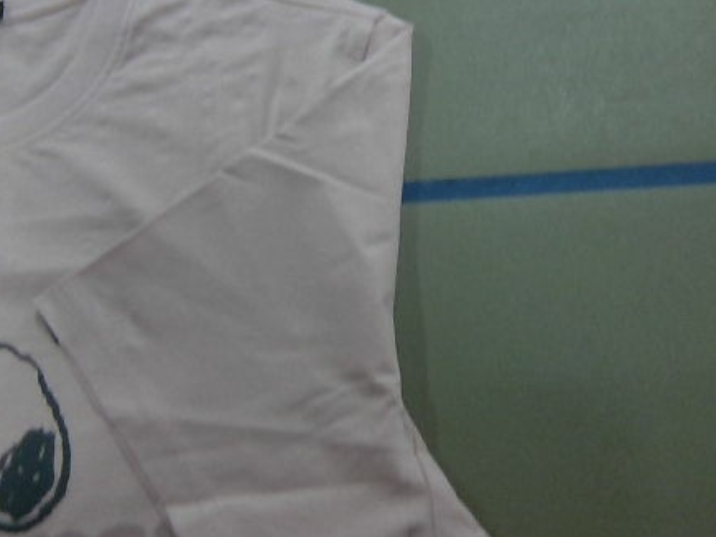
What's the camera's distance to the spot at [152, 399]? 31.5 cm
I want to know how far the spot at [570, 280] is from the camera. 30.7 cm
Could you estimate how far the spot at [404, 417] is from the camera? 30.3 cm
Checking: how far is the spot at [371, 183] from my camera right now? 32.4 cm
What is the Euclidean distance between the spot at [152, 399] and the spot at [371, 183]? 12.7 cm
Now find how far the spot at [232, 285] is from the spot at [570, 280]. 14.0 cm
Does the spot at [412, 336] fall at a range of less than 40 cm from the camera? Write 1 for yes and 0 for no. 1
